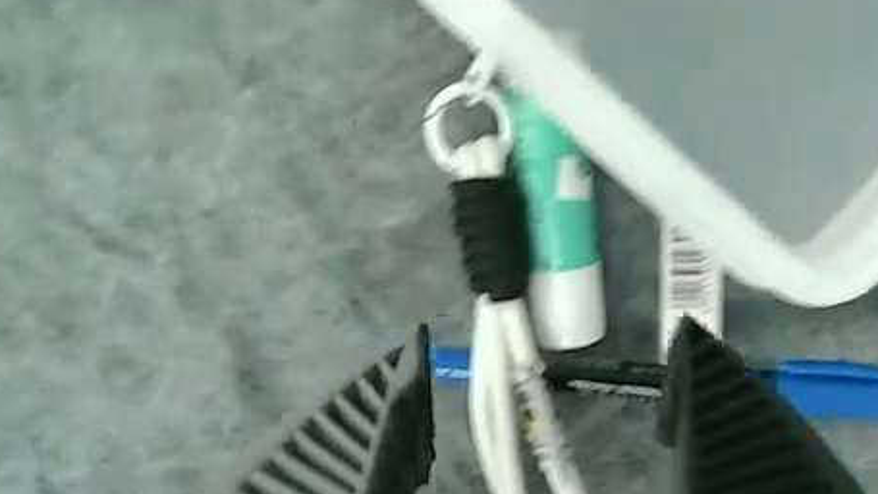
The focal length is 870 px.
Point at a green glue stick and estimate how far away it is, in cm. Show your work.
Position in the image: (556, 234)
Edges: (547, 114), (574, 348)
Size in the image = √((574 - 547)² + (348 - 114)²) = 236 px
True size ≈ 6.2 cm
Depth = focal length × true size / size in the image = 870 × 6.2 / 236 = 22.9 cm
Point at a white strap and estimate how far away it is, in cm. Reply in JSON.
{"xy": [489, 234], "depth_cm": 21.8}
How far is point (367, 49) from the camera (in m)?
0.224
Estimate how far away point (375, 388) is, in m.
0.119
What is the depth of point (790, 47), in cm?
23.5
